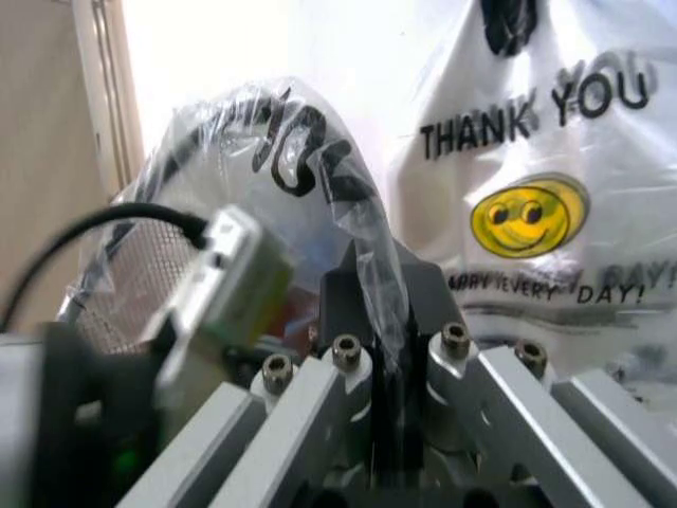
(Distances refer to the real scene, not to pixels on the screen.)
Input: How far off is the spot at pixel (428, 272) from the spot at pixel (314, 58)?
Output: roughly 467 millimetres
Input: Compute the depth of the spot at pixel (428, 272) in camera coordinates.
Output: roughly 119 millimetres
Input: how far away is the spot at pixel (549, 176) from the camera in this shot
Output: roughly 349 millimetres
